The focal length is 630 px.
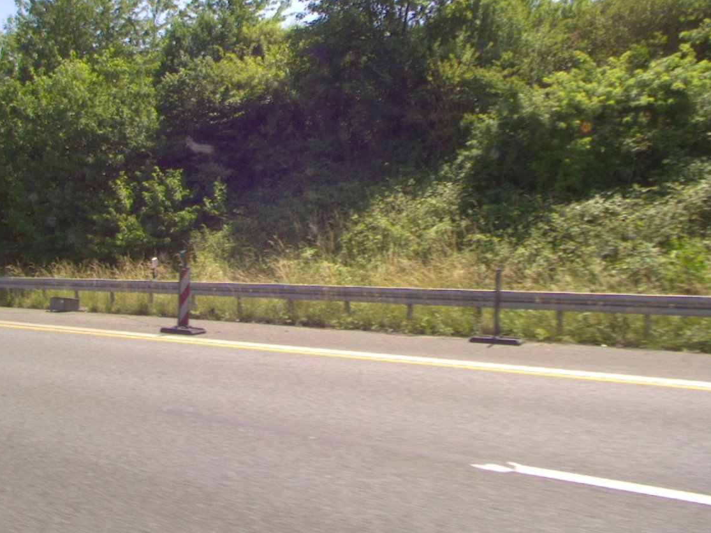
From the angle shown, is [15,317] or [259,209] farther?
[259,209]

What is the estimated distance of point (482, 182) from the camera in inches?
668

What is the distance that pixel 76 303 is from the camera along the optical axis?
15.3 meters

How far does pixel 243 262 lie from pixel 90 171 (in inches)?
253

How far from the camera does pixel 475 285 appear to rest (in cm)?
1304

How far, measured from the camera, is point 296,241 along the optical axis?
58.1 feet

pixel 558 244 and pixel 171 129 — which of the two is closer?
pixel 558 244

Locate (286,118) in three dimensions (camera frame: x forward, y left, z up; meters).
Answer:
(22.42, 2.51, 5.14)

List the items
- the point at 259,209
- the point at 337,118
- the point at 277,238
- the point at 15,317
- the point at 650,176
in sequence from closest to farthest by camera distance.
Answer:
1. the point at 15,317
2. the point at 650,176
3. the point at 277,238
4. the point at 259,209
5. the point at 337,118

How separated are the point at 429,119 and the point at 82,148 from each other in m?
12.0

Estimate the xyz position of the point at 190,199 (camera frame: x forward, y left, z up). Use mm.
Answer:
(20859, 5674, 2206)

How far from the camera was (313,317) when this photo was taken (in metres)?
13.2

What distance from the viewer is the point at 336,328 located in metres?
12.5

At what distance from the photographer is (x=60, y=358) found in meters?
8.46

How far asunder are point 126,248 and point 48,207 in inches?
141

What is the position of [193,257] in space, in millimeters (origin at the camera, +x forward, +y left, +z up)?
(19121, 5080, 278)

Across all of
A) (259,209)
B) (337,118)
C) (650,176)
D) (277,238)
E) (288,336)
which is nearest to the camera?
(288,336)

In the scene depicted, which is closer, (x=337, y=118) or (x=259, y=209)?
(x=259, y=209)

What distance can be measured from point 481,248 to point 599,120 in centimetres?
487

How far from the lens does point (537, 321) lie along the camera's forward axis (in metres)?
12.0

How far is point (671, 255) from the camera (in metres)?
13.9

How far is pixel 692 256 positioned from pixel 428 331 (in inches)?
182

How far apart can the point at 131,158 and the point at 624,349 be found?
16021 mm
